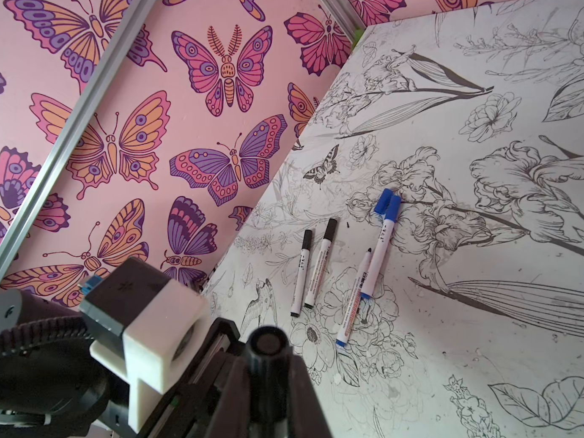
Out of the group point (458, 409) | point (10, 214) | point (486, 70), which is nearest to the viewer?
point (458, 409)

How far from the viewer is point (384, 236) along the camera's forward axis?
393 millimetres

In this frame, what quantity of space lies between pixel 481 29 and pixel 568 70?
0.146 metres

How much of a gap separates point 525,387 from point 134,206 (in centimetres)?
67.3

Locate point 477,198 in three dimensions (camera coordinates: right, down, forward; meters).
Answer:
(0.208, -0.023, 0.346)

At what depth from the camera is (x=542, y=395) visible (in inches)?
9.98

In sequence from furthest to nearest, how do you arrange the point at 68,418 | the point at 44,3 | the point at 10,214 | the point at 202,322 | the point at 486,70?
the point at 10,214 → the point at 44,3 → the point at 486,70 → the point at 68,418 → the point at 202,322

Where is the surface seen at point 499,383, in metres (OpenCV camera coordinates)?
(0.180, 0.134, 0.273)

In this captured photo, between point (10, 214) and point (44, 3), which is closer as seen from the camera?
point (44, 3)

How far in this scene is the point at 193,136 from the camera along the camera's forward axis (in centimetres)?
61.8

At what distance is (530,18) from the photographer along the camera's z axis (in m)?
0.387

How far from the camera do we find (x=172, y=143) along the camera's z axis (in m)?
0.604

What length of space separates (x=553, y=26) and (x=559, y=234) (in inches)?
9.76

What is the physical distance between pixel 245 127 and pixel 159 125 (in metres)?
0.193

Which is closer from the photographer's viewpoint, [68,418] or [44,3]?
[68,418]

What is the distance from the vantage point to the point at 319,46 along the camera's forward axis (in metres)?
0.680

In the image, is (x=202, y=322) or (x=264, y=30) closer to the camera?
(x=202, y=322)

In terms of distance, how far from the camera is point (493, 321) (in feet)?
0.958

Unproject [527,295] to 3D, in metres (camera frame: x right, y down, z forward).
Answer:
(0.212, 0.064, 0.283)

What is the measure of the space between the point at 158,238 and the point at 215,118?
0.303m

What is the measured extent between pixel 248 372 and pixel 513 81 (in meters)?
0.447

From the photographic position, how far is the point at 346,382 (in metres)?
0.363

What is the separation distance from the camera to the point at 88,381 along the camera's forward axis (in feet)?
0.570
